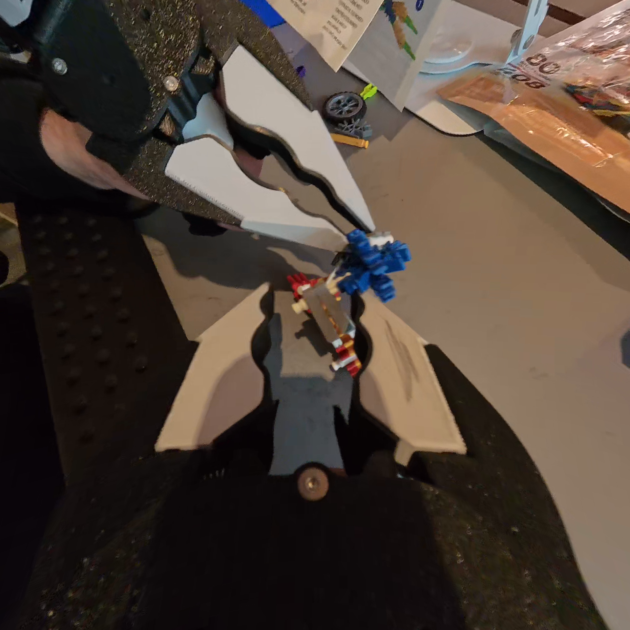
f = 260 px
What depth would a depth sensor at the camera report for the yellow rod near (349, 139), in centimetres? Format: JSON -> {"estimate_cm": 25.9}
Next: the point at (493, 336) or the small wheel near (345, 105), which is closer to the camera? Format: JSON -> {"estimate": "point at (493, 336)"}
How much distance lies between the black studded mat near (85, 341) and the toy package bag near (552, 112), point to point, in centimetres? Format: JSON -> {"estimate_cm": 41.0}
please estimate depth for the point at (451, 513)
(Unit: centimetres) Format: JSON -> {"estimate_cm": 4.7}
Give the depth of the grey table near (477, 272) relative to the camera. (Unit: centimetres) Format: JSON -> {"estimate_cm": 19.9}
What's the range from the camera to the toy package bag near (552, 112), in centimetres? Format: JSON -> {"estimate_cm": 21.8}
